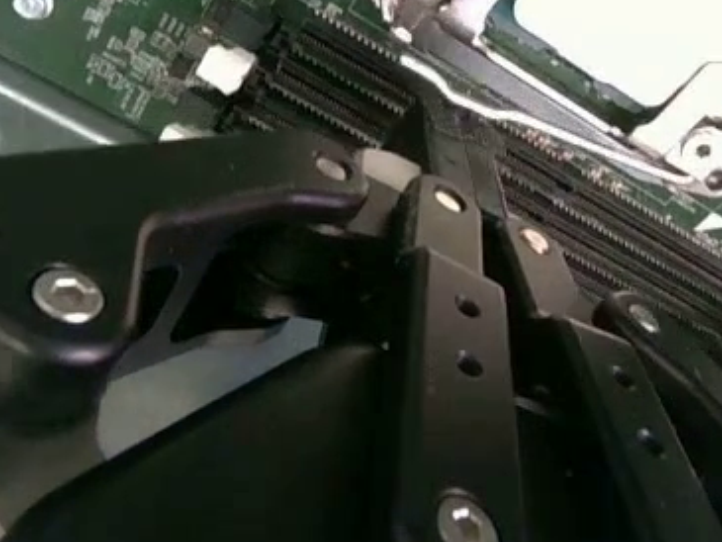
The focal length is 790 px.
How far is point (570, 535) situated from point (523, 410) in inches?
0.71

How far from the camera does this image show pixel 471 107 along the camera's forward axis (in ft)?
0.538

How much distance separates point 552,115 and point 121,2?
93mm

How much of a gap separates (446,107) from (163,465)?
0.338 feet

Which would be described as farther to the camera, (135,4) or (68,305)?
(135,4)

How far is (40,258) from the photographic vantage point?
73 millimetres

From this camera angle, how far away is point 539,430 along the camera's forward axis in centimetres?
9.1

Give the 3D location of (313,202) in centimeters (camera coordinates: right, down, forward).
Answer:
(-0.6, -0.9, 10.2)

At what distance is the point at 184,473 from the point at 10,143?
0.384ft

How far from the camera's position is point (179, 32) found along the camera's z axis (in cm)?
16.1

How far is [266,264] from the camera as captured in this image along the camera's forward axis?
107mm

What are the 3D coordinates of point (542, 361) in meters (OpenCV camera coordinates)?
(0.023, 0.011, 0.101)

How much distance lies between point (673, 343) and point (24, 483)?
0.087 metres

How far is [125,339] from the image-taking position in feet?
0.234

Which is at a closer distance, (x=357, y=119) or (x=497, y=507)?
(x=497, y=507)

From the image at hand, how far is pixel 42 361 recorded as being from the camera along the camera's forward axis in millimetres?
66

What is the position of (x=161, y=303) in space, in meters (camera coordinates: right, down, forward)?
(-0.023, 0.004, 0.093)

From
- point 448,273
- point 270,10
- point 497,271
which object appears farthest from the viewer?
point 270,10

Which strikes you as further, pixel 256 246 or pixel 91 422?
pixel 256 246

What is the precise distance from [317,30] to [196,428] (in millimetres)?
102

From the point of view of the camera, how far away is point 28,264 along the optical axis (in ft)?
0.235

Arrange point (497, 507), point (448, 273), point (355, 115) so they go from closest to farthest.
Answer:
point (497, 507) → point (448, 273) → point (355, 115)

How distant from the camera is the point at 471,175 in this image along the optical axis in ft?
0.437
